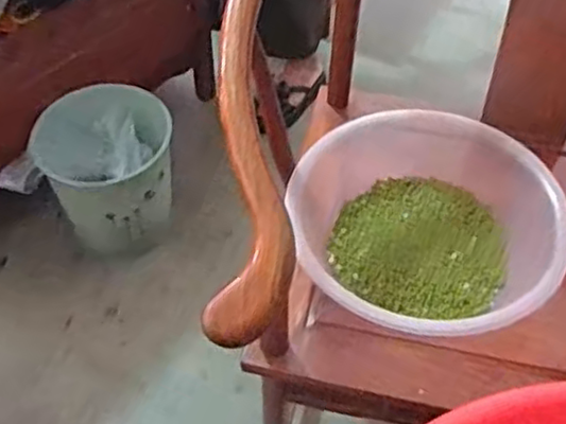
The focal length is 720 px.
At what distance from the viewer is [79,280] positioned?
1.28 m

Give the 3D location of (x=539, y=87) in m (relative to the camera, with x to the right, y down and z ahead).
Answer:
(0.327, -0.159, 0.918)

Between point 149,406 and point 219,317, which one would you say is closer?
point 219,317

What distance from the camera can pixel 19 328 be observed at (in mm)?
1252

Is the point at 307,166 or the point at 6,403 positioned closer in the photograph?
the point at 307,166

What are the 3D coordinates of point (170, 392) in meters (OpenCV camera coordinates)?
(-0.182, 0.293, 1.159)

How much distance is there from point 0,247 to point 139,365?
34.7cm

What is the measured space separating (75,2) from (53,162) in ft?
0.92

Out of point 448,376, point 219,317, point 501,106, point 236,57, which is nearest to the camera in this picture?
point 219,317

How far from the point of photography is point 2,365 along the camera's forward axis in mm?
1223

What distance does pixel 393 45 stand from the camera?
2014mm

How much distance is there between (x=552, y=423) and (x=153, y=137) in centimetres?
90.1

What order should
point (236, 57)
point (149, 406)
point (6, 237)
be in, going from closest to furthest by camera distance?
point (236, 57)
point (149, 406)
point (6, 237)

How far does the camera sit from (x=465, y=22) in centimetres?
164.3

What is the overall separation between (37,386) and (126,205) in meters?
0.34

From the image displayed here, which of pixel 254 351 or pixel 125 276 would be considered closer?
pixel 254 351

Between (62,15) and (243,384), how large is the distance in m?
0.69

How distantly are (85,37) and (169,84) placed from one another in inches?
7.84

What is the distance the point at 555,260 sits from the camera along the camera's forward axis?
747mm

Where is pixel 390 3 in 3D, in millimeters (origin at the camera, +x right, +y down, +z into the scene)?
(297, -578, 1991)

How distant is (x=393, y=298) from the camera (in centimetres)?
80.8

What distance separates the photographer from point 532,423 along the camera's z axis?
0.57m

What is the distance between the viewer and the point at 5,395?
119.9 cm
